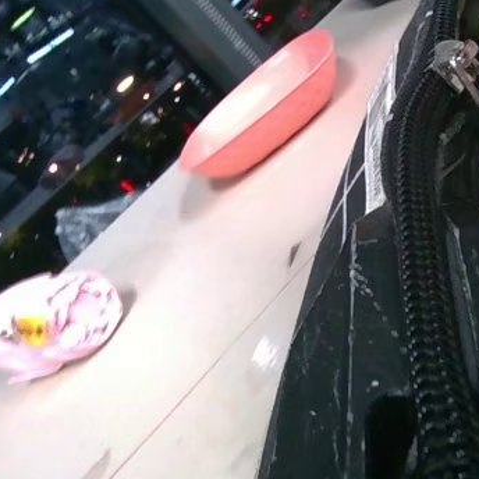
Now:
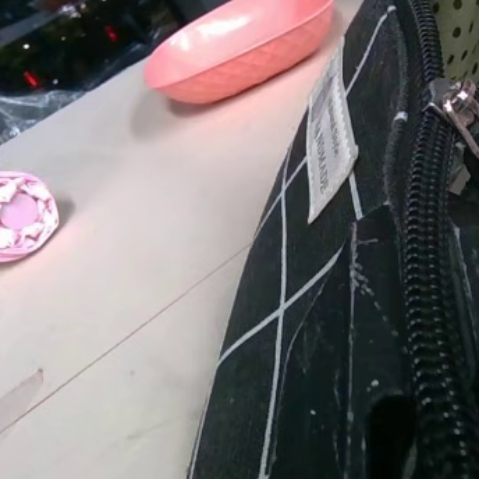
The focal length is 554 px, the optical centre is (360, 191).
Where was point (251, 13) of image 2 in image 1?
[267, 80]
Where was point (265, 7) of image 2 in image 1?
[280, 73]
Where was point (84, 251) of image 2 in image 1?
[143, 334]
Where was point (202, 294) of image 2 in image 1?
[235, 355]
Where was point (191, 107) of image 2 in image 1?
[226, 181]
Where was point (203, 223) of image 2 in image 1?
[236, 287]
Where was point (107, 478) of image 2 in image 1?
out of view
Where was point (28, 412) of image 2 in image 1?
out of view
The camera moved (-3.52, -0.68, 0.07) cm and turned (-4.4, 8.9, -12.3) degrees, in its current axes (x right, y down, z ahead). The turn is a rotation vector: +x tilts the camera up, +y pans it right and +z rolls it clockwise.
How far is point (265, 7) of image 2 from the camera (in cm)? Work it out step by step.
Match in image 1: (280, 73)
Lens distortion: small
Without the rotation = (280, 73) rotated by (4.4, -8.9, 12.3) degrees = (221, -1)
Disparity in x = 221 - 265 = -44 px
Pixels from centre = 221 - 360 = -139 px
Depth = (focal length * move right - pixels from centre * move ahead) / disparity = (554 * (-3.52) - (-139) * 0.07) / (-44) = (-1950.08 - (-9.73)) / (-44) = -1940.35 / (-44) = 44.1 cm
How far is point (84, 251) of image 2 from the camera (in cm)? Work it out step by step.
Match in image 1: (143, 334)
Lens distortion: small
Without the rotation = (143, 334) rotated by (4.4, -8.9, 12.3) degrees = (17, 237)
Disparity in x = 17 - 84 = -67 px
Pixels from centre = 17 - 360 = -343 px
Depth = (focal length * move right - pixels from centre * move ahead) / disparity = (554 * (-3.52) - (-343) * 0.07) / (-67) = (-1950.08 - (-24.01)) / (-67) = -1926.07 / (-67) = 28.7 cm
